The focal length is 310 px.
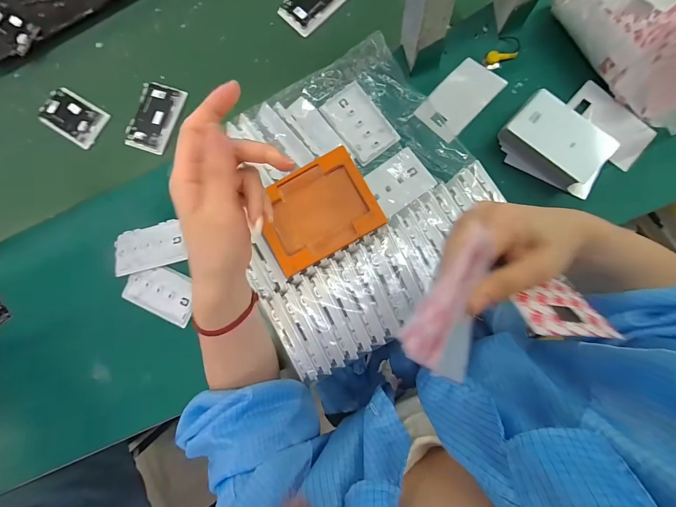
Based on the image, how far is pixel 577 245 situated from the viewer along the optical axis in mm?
206

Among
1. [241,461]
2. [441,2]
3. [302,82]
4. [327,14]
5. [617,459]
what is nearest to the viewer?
[617,459]

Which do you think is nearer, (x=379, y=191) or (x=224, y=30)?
(x=379, y=191)

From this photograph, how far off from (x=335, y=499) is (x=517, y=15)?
0.534 meters

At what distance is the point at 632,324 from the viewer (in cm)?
24.0

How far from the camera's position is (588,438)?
17.6 centimetres

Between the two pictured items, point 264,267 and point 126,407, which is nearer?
point 264,267

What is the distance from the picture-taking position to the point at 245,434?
0.269m

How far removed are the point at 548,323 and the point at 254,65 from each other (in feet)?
1.636

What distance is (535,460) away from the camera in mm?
171

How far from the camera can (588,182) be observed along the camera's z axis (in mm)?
355

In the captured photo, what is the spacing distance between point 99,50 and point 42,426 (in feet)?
1.887

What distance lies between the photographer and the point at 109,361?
47.6cm

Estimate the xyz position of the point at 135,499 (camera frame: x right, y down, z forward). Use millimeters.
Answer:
(-392, 475, 591)

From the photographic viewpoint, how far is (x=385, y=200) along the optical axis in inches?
15.88

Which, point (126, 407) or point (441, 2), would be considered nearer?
point (441, 2)

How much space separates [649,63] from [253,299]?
471mm

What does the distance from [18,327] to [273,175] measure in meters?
0.439

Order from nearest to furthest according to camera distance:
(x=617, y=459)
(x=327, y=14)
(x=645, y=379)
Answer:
(x=617, y=459)
(x=645, y=379)
(x=327, y=14)

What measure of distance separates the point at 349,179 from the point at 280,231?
0.102 m

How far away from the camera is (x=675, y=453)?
160mm

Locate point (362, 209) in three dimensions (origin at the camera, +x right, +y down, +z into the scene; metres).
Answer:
(0.029, -0.051, 0.354)

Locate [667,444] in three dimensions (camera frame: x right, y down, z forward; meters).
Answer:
(0.179, 0.104, 0.166)
